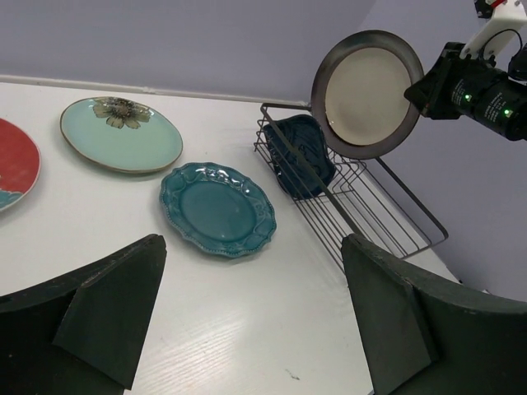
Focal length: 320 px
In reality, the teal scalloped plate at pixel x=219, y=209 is 199 mm wide.
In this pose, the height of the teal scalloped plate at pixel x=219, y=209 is 20 mm.
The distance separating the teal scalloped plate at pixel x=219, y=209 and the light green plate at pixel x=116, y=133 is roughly 229 mm.
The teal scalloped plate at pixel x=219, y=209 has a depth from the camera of 556 mm.
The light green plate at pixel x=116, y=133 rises 17 mm from the table.
